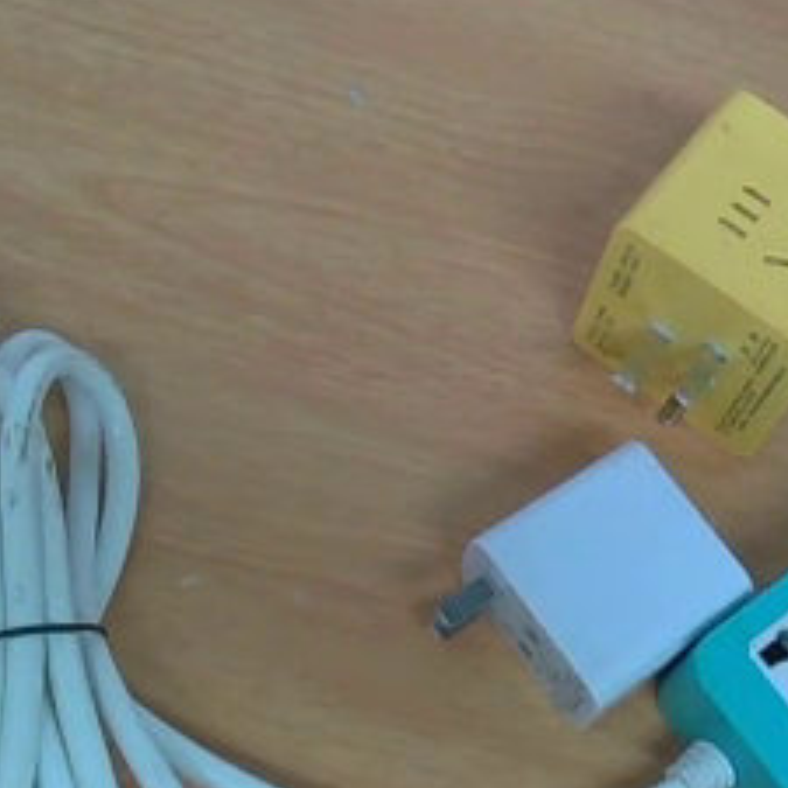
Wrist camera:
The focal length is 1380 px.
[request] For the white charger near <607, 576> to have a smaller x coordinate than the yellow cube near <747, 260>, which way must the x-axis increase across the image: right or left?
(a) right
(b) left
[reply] (a)
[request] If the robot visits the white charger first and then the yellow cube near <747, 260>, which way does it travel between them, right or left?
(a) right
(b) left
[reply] (a)
